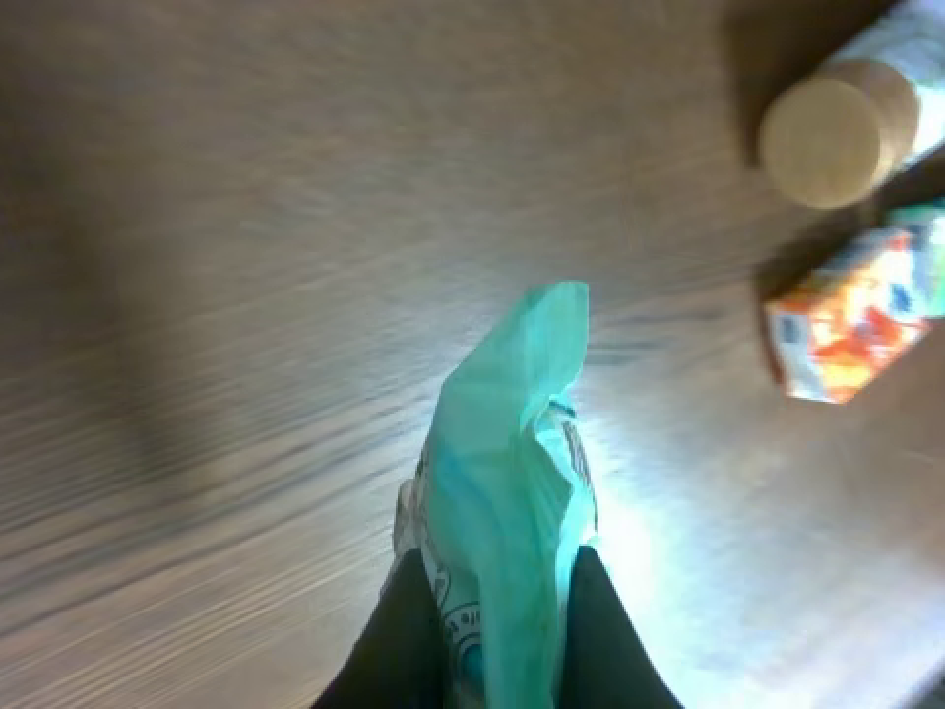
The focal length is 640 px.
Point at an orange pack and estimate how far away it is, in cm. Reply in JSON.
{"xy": [849, 322], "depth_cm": 28.0}
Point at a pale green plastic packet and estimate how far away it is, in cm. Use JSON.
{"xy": [503, 489], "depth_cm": 8.0}
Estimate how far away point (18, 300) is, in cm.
15.4
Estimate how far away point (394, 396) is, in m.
0.208
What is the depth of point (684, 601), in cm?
30.6
